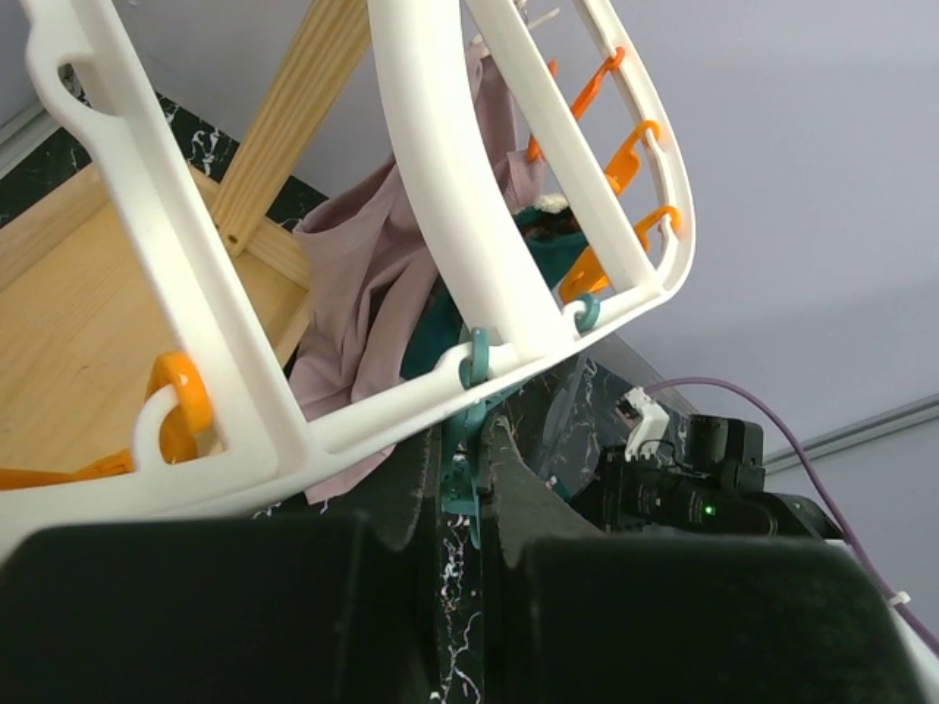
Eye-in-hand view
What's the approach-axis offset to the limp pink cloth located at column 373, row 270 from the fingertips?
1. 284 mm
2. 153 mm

1.

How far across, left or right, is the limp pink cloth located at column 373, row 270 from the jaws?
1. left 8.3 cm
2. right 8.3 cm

1.

